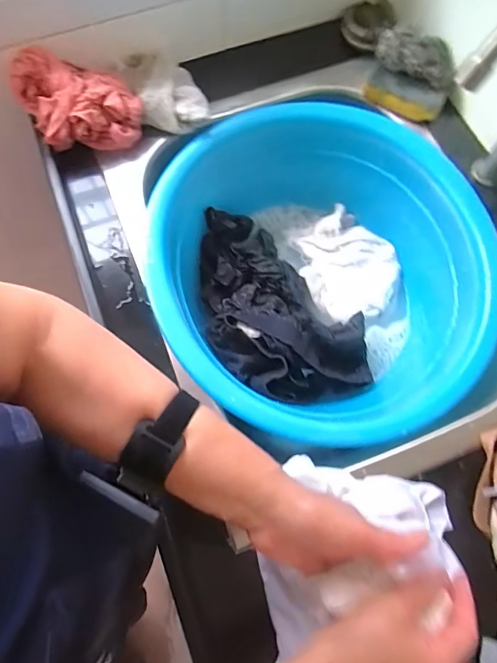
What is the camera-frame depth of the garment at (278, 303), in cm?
61.7
